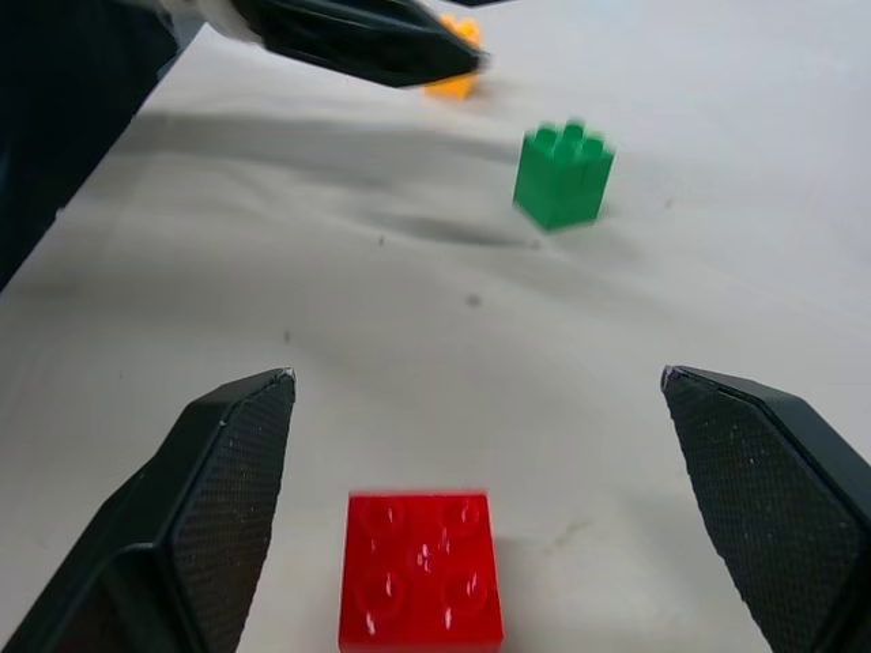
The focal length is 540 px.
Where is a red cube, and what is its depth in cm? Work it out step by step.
Position in the image: (423, 587)
Edges: (343, 572), (497, 572)
Span in the image = 497 - 343 = 154 px
True span: about 3.1 cm
Depth = focal length * true span / span in the image = 540 * 3.1 / 154 = 10.9 cm
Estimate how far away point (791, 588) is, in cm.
6.7
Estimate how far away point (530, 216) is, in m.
0.26
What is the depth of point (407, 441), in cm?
16.7
